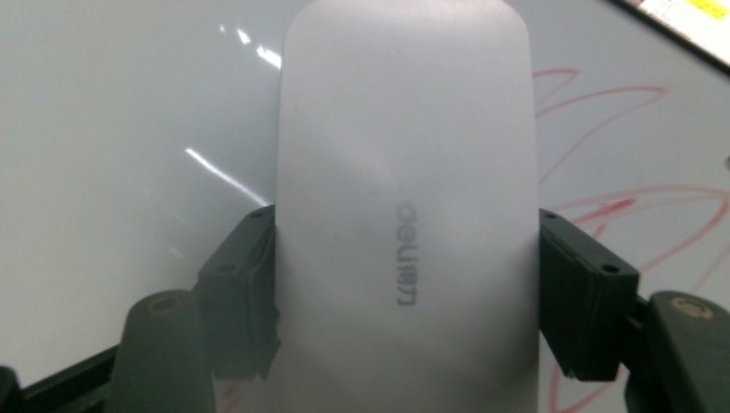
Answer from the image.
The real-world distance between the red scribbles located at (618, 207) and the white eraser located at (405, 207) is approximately 8.2 cm.
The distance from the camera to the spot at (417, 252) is 8.1 cm.
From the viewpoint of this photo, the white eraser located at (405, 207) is 8.2 cm away.
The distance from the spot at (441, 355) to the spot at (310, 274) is 3.4 cm.
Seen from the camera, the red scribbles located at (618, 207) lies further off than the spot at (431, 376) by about 3.6 cm.
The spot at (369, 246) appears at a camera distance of 8.2 cm.
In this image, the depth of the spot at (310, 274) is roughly 8.3 cm.
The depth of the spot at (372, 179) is 8.2 cm.
